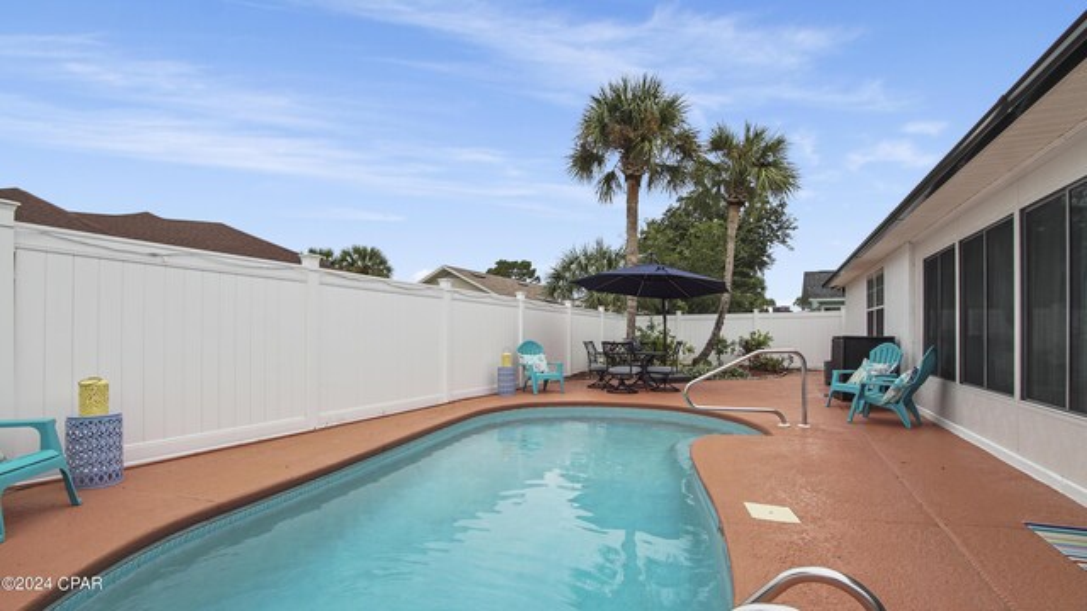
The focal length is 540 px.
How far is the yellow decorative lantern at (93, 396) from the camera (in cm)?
375.4
